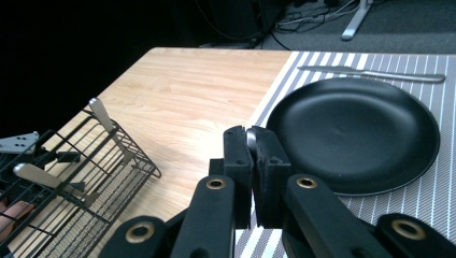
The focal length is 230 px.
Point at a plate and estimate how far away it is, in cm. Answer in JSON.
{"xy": [355, 134], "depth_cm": 33.4}
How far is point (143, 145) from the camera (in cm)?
46.5
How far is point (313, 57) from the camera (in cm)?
49.3
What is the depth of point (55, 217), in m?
0.403
